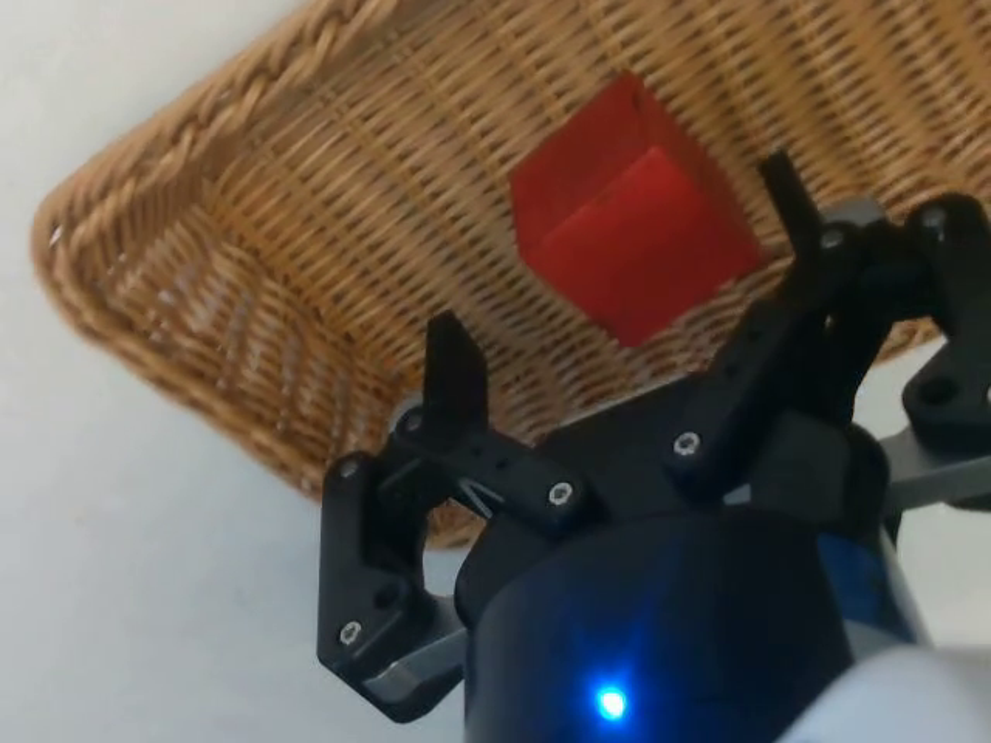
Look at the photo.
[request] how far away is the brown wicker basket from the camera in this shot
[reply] Approximately 12.7 inches.
